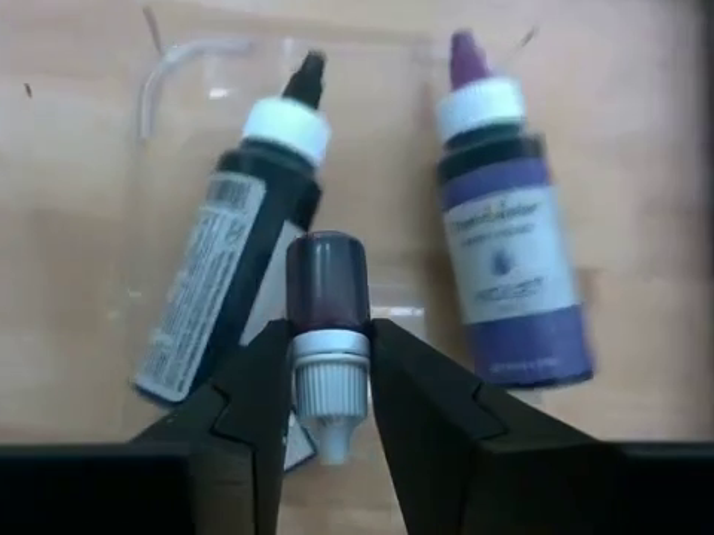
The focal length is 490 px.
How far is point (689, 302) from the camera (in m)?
0.18
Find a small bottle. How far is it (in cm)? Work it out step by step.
Location: (522, 317)
Edges: (443, 222), (555, 200)
Size in pixels = sqrt((555 - 443)**2 + (222 - 200)**2) = 114 px
True size ~ 3.4 cm
Depth = focal length * true size / size in pixels = 490 * 3.4 / 114 = 14.6 cm
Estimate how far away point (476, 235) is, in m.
0.15
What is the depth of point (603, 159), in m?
0.19
